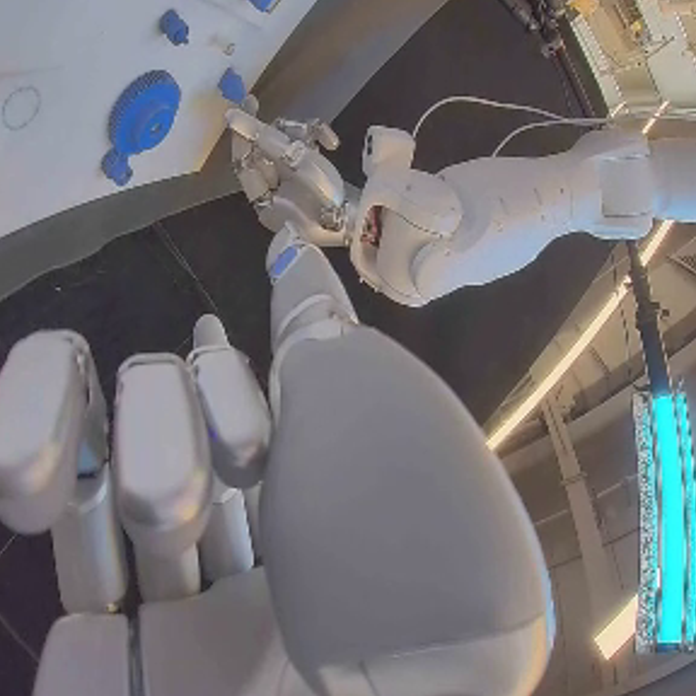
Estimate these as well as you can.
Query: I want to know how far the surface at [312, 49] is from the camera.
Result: 34.8 cm.
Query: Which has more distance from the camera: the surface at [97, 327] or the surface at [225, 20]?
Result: The surface at [97, 327].
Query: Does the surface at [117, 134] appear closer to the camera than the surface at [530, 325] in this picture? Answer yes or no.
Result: Yes.
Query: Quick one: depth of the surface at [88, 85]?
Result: 13.5 cm.
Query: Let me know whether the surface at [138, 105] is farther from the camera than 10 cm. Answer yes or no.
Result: Yes.
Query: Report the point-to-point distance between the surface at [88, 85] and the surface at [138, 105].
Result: 4.3 cm.
